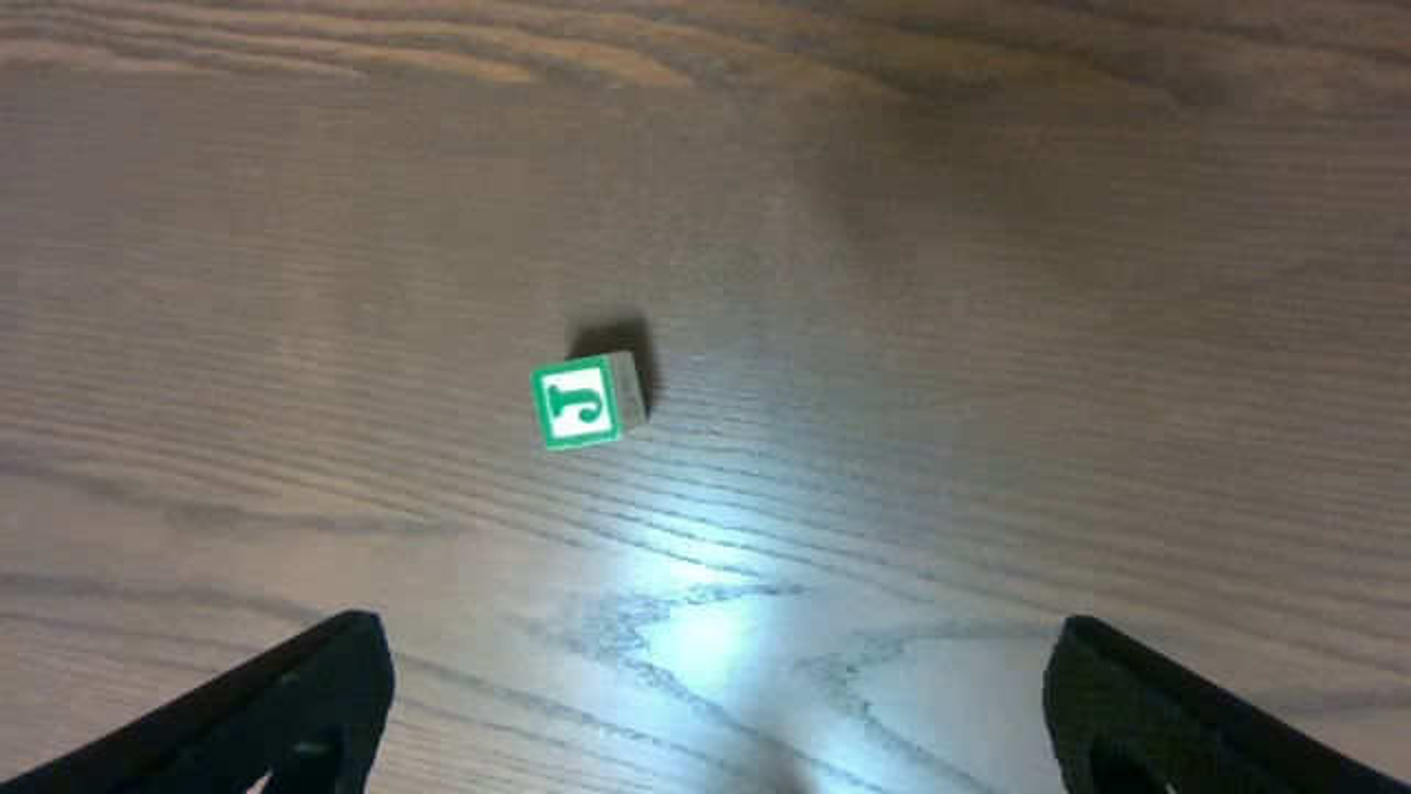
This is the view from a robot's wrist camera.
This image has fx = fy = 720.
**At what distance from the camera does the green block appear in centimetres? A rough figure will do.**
Estimated at 25 cm.

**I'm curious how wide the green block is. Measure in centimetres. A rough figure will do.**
Probably around 4 cm.

